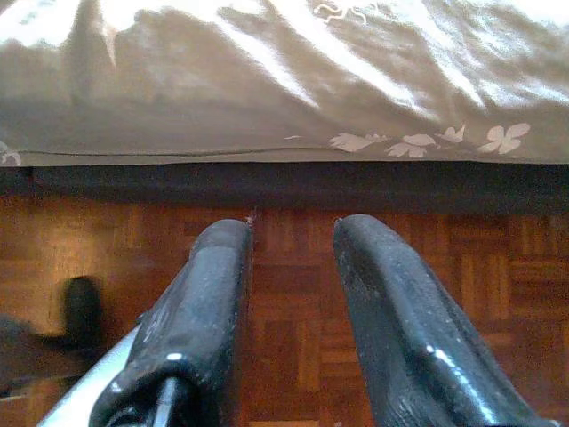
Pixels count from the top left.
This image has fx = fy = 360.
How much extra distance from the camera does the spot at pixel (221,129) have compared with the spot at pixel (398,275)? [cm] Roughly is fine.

26cm

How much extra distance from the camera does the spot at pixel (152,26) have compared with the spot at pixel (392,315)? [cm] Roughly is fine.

19cm

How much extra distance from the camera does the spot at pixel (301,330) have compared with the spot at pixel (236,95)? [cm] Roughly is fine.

42cm

